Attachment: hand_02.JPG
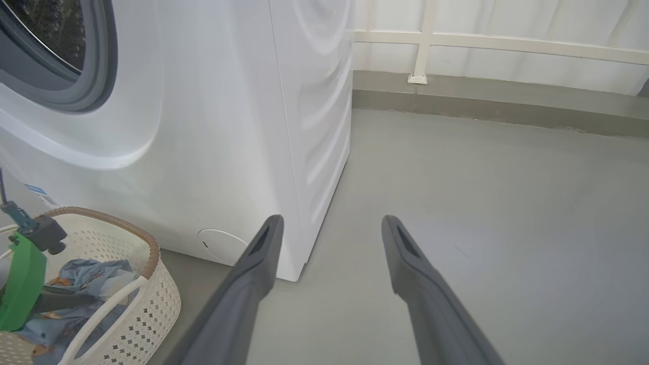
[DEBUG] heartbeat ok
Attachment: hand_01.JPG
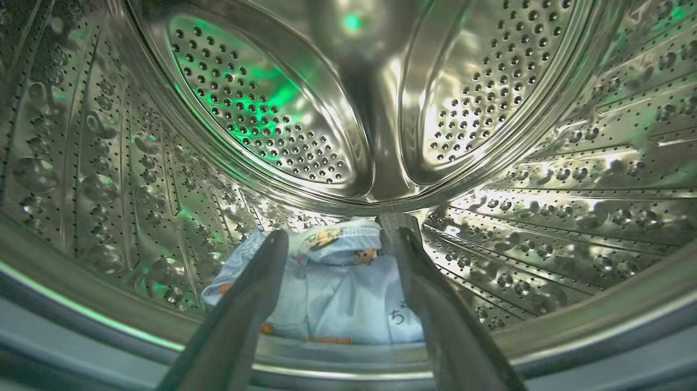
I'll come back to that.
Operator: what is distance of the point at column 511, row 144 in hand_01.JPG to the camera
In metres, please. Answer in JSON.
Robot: {"estimate_m": 0.290}
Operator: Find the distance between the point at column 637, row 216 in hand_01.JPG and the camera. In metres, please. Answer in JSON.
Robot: {"estimate_m": 0.193}
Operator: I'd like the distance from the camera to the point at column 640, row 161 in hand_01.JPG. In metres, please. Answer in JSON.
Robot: {"estimate_m": 0.202}
